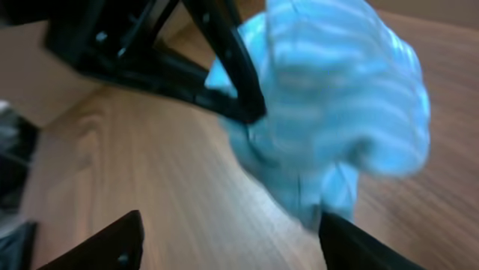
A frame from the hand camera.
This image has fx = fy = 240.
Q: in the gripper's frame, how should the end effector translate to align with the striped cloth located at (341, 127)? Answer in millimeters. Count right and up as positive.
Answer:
36, 39
